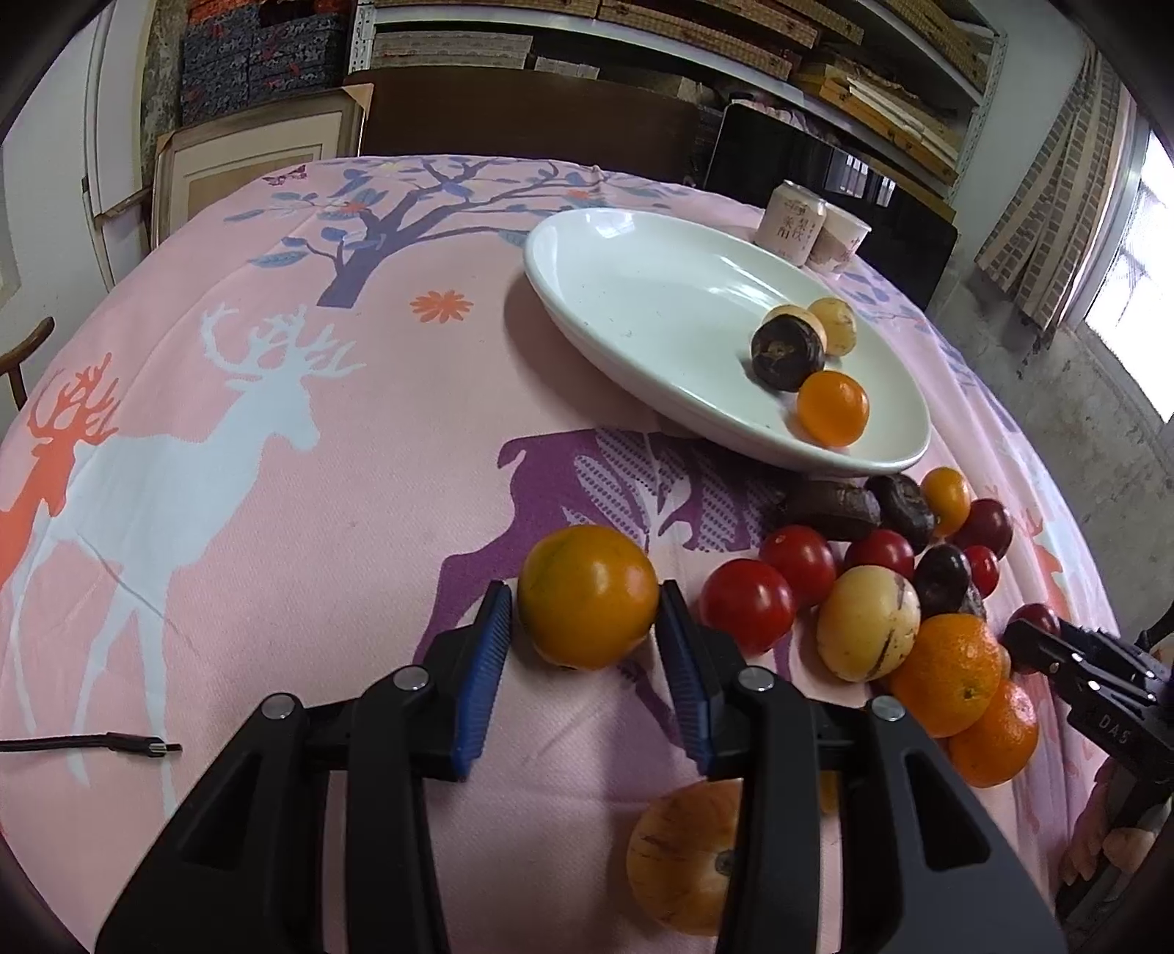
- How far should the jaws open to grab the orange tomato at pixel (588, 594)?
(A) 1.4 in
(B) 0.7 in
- (A)
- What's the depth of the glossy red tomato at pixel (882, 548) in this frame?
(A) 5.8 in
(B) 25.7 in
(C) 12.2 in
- (A)
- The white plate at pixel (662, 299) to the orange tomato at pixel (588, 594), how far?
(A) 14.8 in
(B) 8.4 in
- (B)
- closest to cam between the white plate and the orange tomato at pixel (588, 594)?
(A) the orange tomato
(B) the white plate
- (A)
